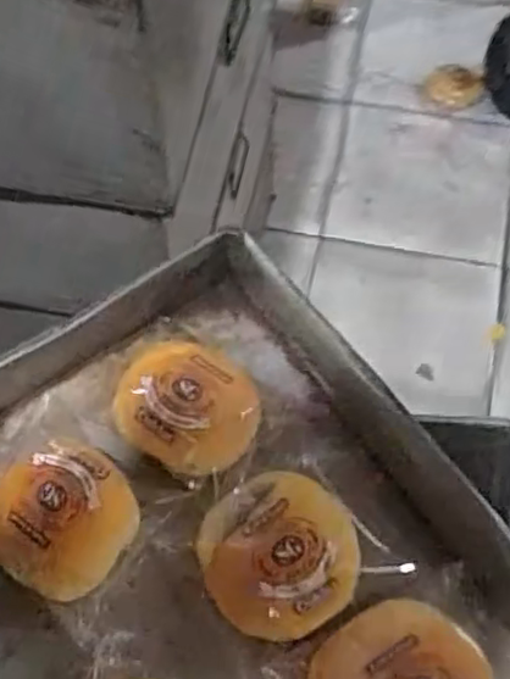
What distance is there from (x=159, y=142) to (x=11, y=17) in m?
0.13

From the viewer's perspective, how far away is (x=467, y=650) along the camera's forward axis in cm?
42.8

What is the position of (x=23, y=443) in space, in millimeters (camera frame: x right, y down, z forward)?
(-156, 70, 518)

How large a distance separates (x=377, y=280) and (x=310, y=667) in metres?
0.95

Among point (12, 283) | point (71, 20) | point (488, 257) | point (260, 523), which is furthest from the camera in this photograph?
point (488, 257)

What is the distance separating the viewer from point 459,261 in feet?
4.31

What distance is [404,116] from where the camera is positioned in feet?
4.81

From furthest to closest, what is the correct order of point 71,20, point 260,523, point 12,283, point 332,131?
point 332,131 > point 12,283 > point 71,20 > point 260,523

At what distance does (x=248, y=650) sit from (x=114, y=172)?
1.227 feet

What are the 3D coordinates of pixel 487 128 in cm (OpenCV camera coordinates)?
(40.2, -36.3, 142.4)

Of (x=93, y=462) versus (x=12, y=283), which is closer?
(x=93, y=462)

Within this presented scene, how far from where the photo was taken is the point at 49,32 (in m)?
0.52

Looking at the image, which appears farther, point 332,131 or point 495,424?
point 332,131

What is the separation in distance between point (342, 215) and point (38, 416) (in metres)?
0.91

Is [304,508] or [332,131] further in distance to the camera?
[332,131]

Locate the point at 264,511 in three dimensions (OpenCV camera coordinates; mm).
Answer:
(5, 103, 461)

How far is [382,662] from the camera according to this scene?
41.9cm

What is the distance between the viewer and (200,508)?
0.47 meters

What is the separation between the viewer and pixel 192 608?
0.46 m

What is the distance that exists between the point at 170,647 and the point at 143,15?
383 millimetres

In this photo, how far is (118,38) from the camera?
513mm

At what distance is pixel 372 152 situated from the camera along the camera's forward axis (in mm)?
1400

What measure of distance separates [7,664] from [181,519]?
13.5cm
